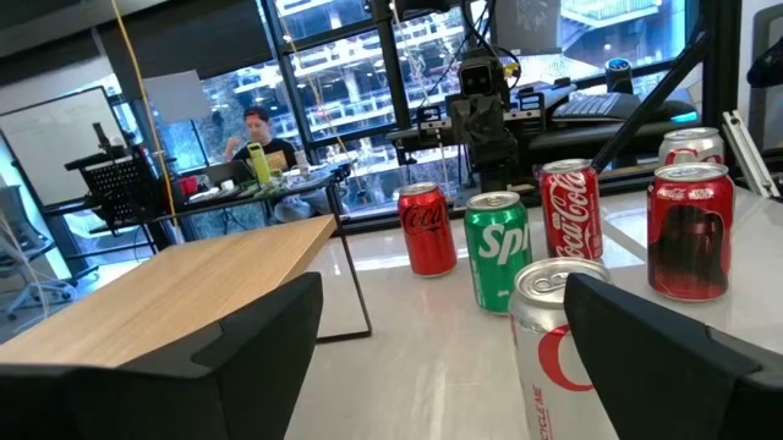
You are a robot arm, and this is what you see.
Input: If a bug swapped left and right in a detector, which object would it wrongly call the right one, the silver-topped can at <691, 144> or the red cola can at <422, 212>?
Output: the red cola can
Input: Suppose the camera were aimed squarely at the silver-topped can at <691, 144>. Which way, right or left, should it pan to center the green can at <496, 218>?
Output: left
Input: A curtain is lowered over the photo from its top edge. Which of the silver-topped can at <691, 144> or the red cola can at <422, 212> gets covered first?
Output: the silver-topped can
Input: In a top-to-bottom list of what's in the photo, would the green can at <496, 218> be placed after the silver-topped can at <691, 144>?
Output: yes
